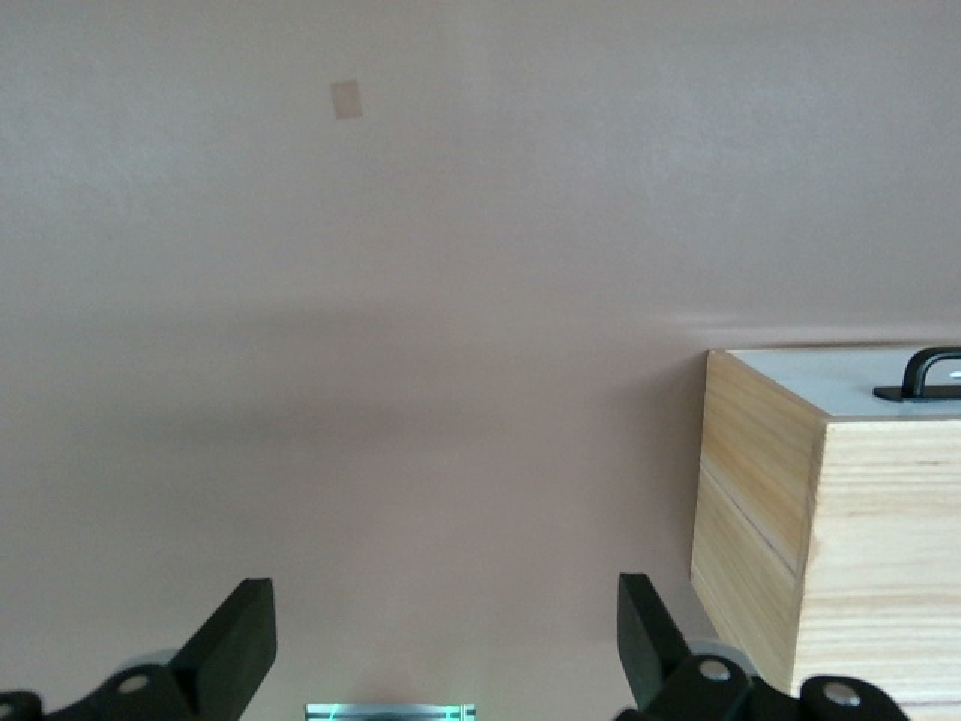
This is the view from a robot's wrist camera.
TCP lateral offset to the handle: 30.4 cm right
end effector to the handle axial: 23.7 cm
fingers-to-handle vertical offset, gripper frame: 2.6 cm up
